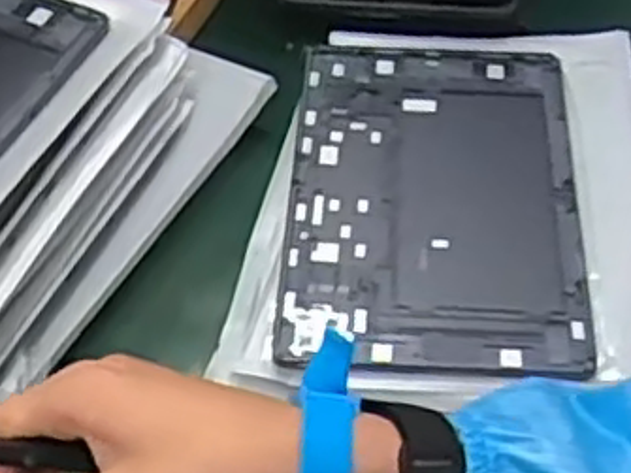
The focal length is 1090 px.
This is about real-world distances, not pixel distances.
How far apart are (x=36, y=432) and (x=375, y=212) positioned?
10.76 inches

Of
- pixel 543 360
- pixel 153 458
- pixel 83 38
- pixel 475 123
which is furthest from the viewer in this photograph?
pixel 475 123

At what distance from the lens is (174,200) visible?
26.28 inches

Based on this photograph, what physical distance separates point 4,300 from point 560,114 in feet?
1.16

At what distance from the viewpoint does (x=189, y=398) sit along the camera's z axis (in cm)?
41.0

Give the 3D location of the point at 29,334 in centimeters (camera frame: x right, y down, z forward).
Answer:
(-14.7, 5.0, 56.4)

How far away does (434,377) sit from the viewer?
555 mm

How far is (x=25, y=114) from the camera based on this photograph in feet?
1.89

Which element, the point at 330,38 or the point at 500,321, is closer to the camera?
the point at 500,321

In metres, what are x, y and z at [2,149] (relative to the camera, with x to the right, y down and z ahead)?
(-0.160, -0.044, 0.562)

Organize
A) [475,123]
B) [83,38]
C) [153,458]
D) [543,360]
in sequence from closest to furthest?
[153,458] < [543,360] < [83,38] < [475,123]

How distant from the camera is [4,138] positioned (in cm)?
56.7

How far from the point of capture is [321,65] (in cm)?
72.1

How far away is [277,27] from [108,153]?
200 mm

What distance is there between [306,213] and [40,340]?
0.17 metres

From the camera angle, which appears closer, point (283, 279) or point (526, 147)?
point (283, 279)

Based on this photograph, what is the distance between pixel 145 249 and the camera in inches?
25.42

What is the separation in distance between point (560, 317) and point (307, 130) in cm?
20.1

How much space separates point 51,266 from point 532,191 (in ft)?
0.91

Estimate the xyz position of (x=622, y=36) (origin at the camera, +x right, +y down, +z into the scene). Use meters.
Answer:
(0.205, -0.133, 0.720)

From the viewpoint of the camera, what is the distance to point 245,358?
572 millimetres

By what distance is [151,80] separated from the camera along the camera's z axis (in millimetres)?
645
